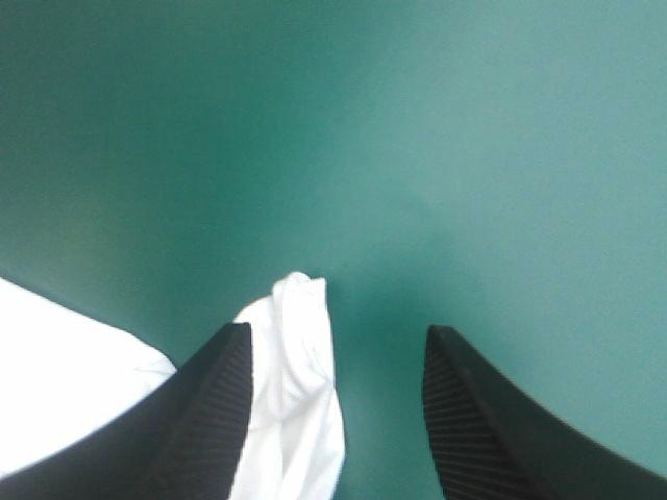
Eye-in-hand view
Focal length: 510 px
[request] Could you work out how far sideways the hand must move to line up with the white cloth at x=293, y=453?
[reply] left by 17 millimetres
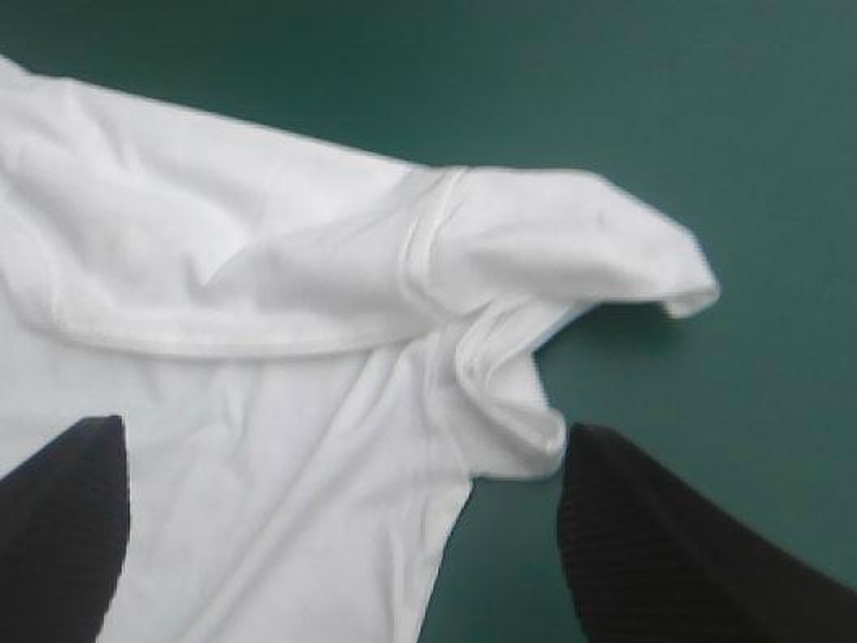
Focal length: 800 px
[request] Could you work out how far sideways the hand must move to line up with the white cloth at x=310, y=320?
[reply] left by 13 millimetres
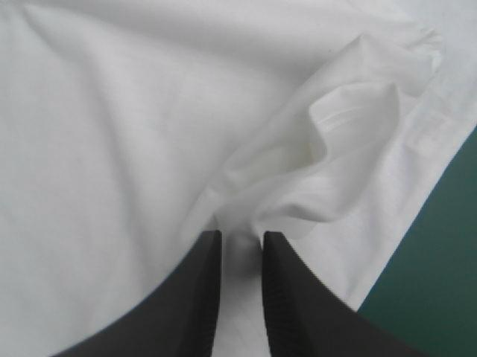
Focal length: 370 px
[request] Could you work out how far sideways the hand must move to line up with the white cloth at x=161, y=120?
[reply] left by 42 millimetres
